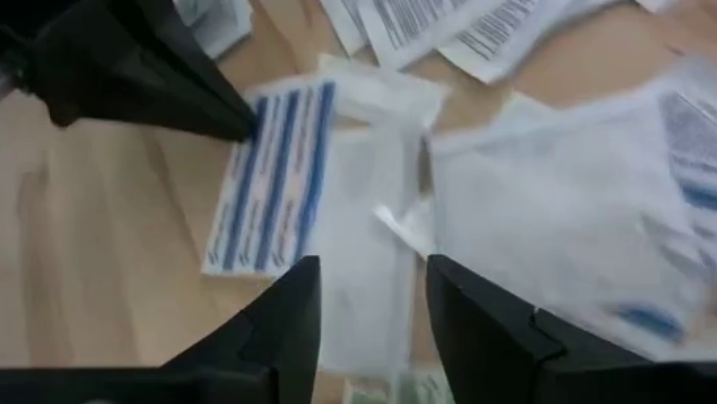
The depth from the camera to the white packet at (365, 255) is 148 mm.
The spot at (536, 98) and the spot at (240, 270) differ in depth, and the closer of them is the spot at (536, 98).
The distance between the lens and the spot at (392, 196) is 150 mm.
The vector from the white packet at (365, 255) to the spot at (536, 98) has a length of 75 mm.
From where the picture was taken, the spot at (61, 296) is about 223 mm away.
